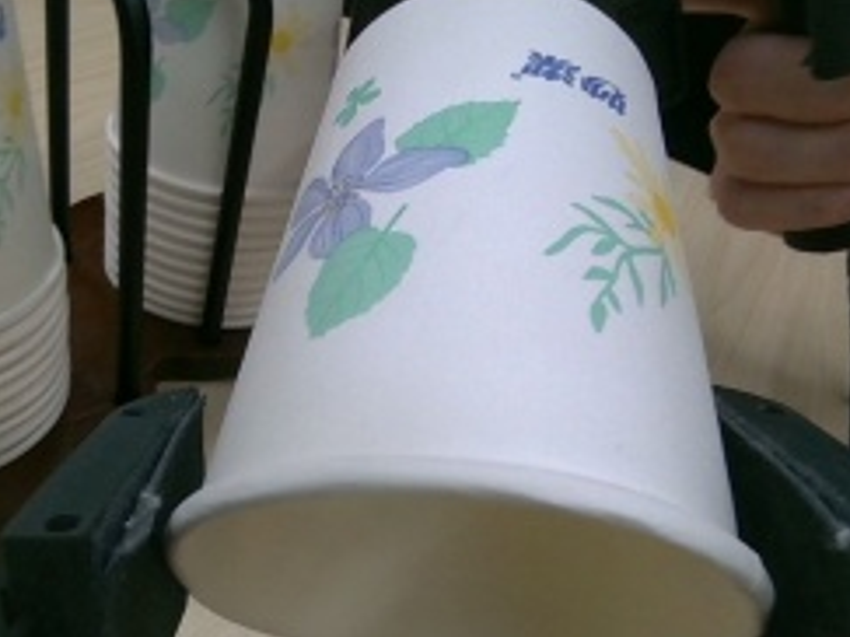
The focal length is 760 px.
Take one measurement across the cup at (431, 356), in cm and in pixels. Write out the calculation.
True size: about 4.4 cm
Opposite edges: (233, 403), (689, 296)
Size in pixels = sqrt((689 - 233)^2 + (403 - 296)^2) = 468 px
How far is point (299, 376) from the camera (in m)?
0.062
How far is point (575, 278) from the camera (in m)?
0.063
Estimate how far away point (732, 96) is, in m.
0.202
